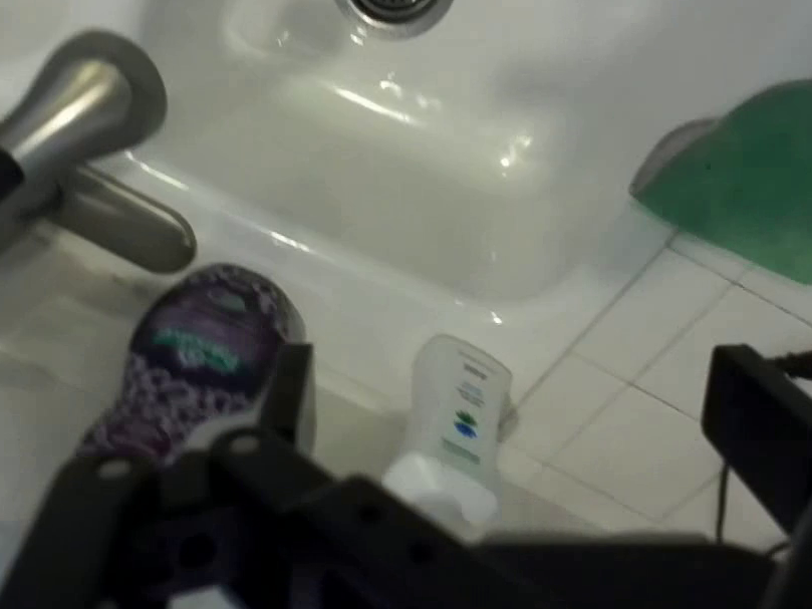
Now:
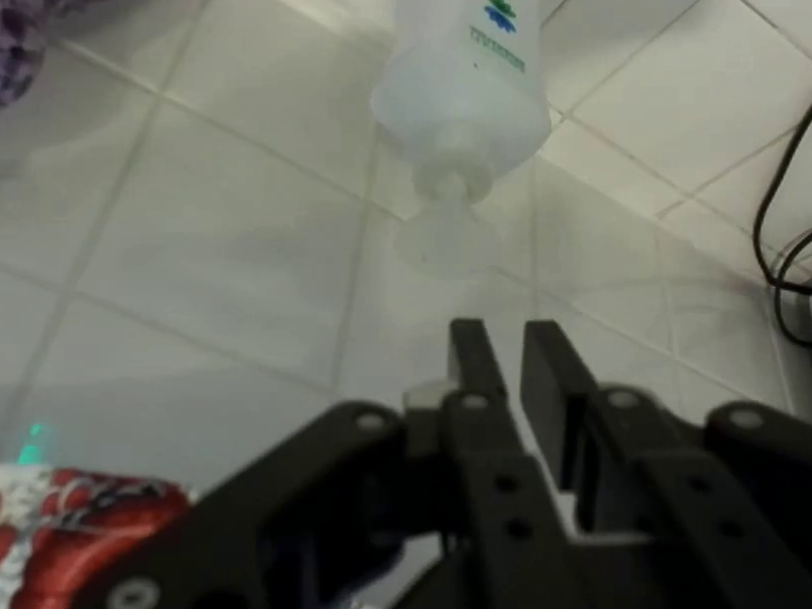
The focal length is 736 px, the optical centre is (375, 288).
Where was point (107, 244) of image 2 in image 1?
hidden
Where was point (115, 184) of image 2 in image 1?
hidden
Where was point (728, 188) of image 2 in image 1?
[685, 516]
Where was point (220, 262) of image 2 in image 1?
hidden
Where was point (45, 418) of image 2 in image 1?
out of view
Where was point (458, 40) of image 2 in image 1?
[433, 450]
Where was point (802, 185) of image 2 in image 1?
[743, 514]
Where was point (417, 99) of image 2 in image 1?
[410, 485]
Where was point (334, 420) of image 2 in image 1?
on the gripper
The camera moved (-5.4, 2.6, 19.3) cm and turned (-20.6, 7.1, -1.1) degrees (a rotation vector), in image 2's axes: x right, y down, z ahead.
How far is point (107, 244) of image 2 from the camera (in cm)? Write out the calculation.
Match in image 1: hidden, so can't triangulate
Estimated depth ~ 28.9 cm
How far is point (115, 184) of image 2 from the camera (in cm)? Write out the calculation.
Match in image 1: hidden, so can't triangulate
Estimated depth ~ 30.3 cm
